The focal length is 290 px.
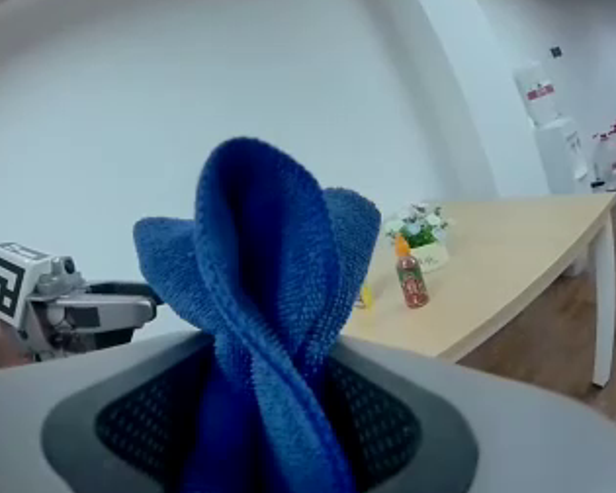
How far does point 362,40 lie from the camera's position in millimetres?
1420

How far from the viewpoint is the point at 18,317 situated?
0.650 ft

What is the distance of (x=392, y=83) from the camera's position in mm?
1502

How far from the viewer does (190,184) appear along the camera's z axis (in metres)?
1.22

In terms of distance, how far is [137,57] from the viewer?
1061mm

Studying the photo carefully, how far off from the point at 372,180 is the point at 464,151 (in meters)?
0.60

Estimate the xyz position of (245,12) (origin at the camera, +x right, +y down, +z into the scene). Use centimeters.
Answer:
(-29.3, -119.9, 119.6)

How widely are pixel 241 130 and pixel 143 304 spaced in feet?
3.92

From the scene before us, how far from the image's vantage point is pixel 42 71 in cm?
90.6

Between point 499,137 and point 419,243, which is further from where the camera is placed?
point 499,137

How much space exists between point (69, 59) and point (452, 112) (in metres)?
2.06

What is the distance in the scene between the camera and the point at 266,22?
48.74 inches

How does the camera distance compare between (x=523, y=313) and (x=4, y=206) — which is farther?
(x=4, y=206)

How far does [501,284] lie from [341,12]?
160.5 centimetres

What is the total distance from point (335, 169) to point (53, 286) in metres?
1.34

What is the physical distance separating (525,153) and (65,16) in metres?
2.69

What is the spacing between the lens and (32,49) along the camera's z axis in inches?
33.94

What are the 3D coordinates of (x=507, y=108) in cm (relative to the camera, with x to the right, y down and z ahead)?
(120.1, -74.5, 147.6)

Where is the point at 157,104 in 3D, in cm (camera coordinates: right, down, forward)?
(-68.5, -63.8, 112.7)

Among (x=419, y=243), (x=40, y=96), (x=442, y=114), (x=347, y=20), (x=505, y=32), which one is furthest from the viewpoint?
(x=505, y=32)

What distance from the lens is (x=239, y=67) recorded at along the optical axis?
1.23 meters

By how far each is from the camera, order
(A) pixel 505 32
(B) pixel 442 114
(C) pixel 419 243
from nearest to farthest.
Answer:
(C) pixel 419 243 → (B) pixel 442 114 → (A) pixel 505 32
